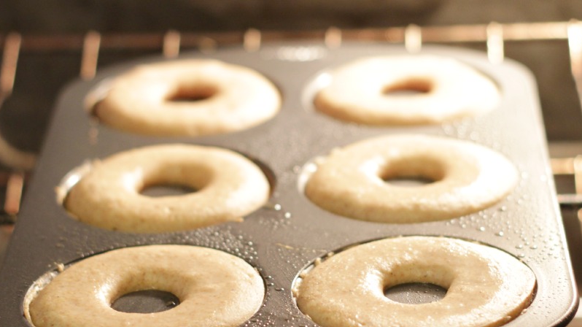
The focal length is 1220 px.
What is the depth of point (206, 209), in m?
0.464
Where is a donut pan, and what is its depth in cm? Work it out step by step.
Location: (290, 236)
Opposite edges: (1, 271), (557, 210)
Apparent size = √((557 − 1)² + (271 − 210)²) = 559 px
Actual size ≈ 20.3 cm
Depth = focal length × actual size ÷ apparent size = 1220 × 20.3 ÷ 559 = 44.3 cm
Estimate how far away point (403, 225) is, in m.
0.450
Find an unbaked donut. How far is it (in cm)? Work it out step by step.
Location: (142, 269)
Opposite edges: (24, 311), (262, 287)
Apparent size = √((262 − 24)² + (311 − 287)²) = 239 px
Actual size ≈ 8.2 cm
Depth = focal length × actual size ÷ apparent size = 1220 × 8.2 ÷ 239 = 41.9 cm
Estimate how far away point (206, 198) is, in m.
0.472
